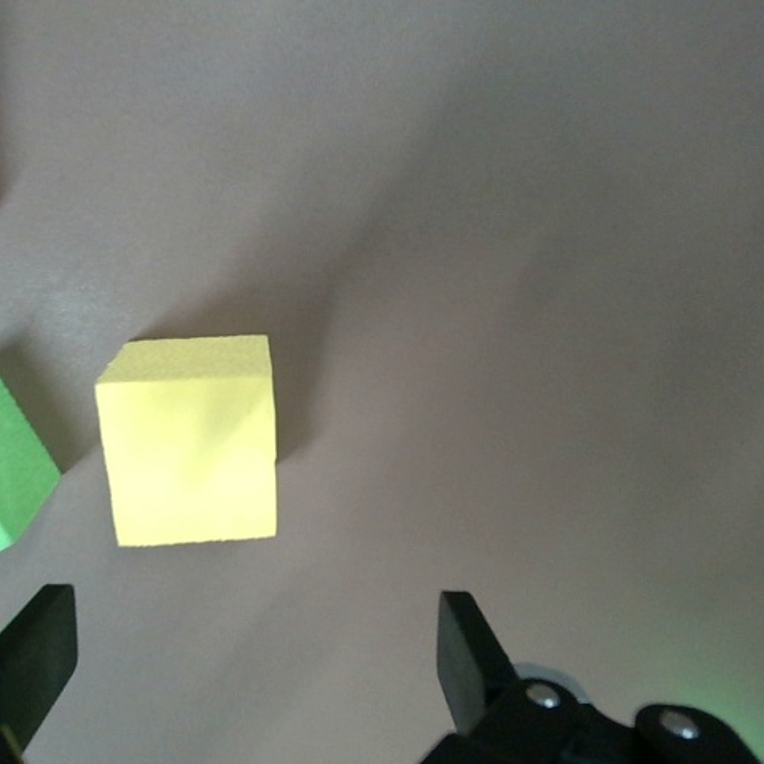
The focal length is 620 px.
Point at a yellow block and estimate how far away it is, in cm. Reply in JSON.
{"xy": [183, 405], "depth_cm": 21.1}
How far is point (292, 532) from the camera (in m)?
0.295
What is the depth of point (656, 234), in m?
0.269
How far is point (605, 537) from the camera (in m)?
0.311
